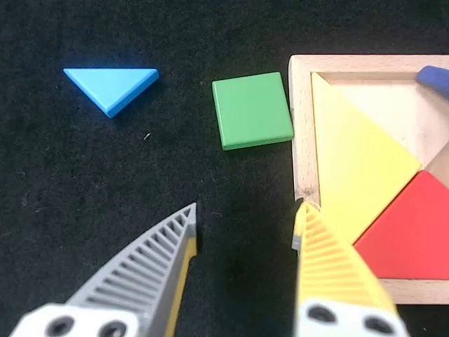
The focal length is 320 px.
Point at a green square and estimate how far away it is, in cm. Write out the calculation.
Pixel: (252, 110)
Opposite edges: (217, 116), (287, 105)
Size in pixels = √((287 − 217)² + (116 − 105)²) = 71 px
Physical size ≈ 3.5 cm
Distance = focal length × physical size ÷ size in pixels = 320 × 3.5 ÷ 71 = 15.8 cm
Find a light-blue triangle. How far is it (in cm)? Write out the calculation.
Pixel: (113, 85)
Opposite edges: (111, 68), (111, 117)
Size in pixels = 117 − 68 = 49 px
Physical size ≈ 2.5 cm
Distance = focal length × physical size ÷ size in pixels = 320 × 2.5 ÷ 49 = 16.3 cm
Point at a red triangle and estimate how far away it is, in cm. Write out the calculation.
Pixel: (414, 225)
Opposite edges: (401, 191), (401, 278)
Size in pixels = 278 − 191 = 87 px
Physical size ≈ 3.9 cm
Distance = focal length × physical size ÷ size in pixels = 320 × 3.9 ÷ 87 = 14.3 cm
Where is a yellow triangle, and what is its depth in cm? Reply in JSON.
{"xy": [358, 161], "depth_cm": 15.3}
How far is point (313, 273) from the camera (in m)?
0.088
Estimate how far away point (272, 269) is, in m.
0.146
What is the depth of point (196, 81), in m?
0.168
